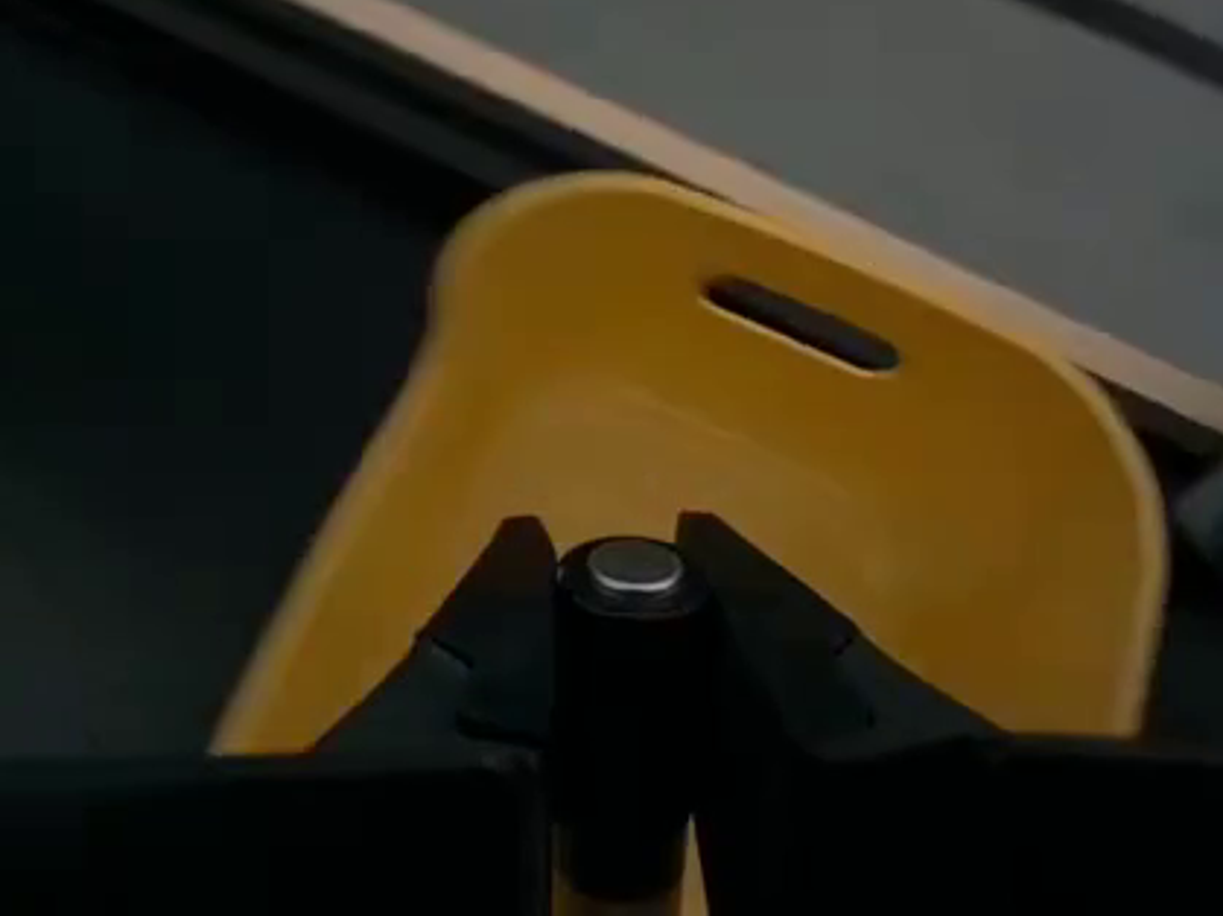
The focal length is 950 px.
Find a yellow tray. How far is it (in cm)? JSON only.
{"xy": [932, 479], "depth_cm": 15.4}
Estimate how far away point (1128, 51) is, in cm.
102.6
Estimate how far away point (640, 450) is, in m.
0.179
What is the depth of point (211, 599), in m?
0.177
